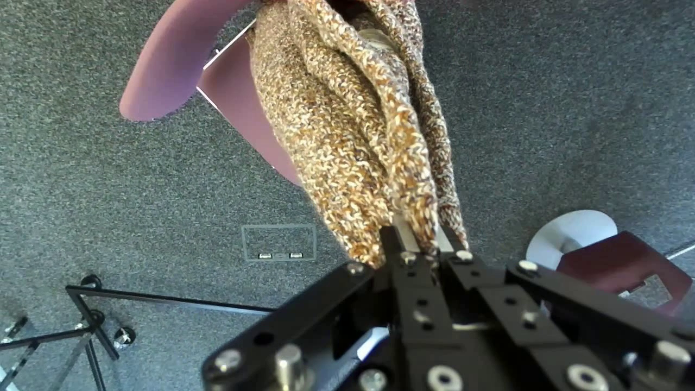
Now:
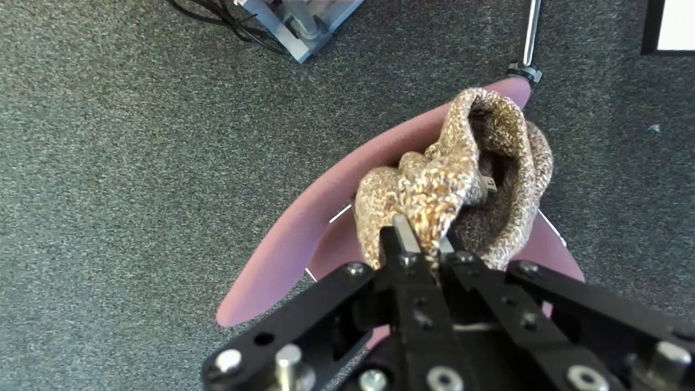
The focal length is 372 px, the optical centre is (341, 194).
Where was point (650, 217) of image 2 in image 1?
[499, 55]
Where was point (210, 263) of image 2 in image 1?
hidden
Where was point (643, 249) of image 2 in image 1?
[491, 82]
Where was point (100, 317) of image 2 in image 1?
[29, 161]
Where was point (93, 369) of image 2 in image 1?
[37, 206]
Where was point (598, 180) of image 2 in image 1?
[462, 21]
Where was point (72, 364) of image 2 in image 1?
[15, 204]
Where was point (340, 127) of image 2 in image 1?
out of view
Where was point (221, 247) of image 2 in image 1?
hidden
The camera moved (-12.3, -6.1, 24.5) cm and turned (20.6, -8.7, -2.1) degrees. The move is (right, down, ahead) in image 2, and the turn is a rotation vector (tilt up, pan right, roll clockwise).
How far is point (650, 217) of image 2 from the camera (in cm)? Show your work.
Match in image 1: (499, 55)
Lens distortion: small
Corrected for the turn = (499, 55) rotated by (-20.6, 8.7, 2.1) degrees = (561, 197)
Shift in x = 561 - 650 = -89 px
Pixels from centre = 561 - 341 = 220 px
Depth = (focal length × move right - pixels from centre × move ahead) / shift = (372 × (-12.3) - 220 × 24.5) / (-89) = (-4575.6 - 5390) / (-89) = -9965.6 / (-89) = 112.0 cm
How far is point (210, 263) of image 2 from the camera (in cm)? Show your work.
Match in image 1: hidden, so can't triangulate
Estimated depth ≈ 127.3 cm
